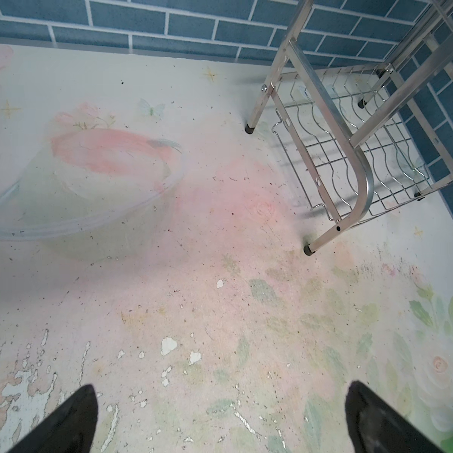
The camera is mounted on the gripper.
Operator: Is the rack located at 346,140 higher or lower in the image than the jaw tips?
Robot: Higher
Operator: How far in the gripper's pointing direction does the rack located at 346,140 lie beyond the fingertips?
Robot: 236 millimeters
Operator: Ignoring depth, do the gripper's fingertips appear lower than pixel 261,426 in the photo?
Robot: No
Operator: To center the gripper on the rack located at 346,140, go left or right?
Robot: Right
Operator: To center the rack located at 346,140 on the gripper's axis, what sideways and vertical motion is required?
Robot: Right: 139 millimeters, up: 55 millimeters
